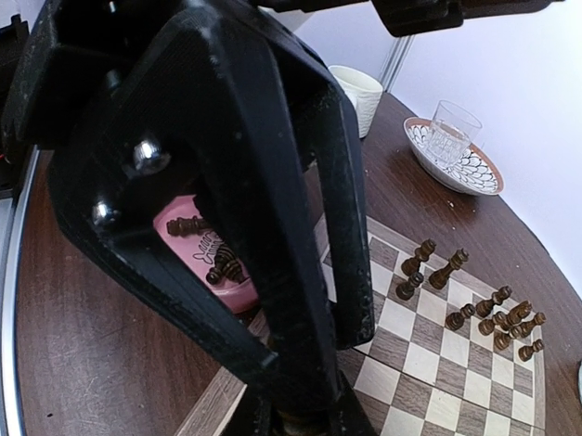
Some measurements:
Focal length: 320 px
Input: Along the viewing direction, how far away is the point at (x=546, y=121)? [centimetres] Number only.
Output: 41.9
Input: Say the depth of the point at (x=338, y=196). [centimetres] Number only.
Output: 9.0
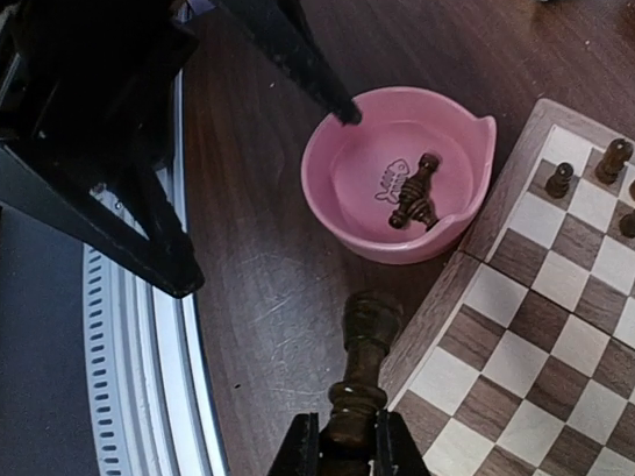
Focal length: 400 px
Input: Along the viewing direction, how far away is the point at (x=444, y=409)? [centimetres] Number only.
Output: 20.1
Input: Say the depth of the point at (x=425, y=54). [centimetres] Number only.
Output: 32.8
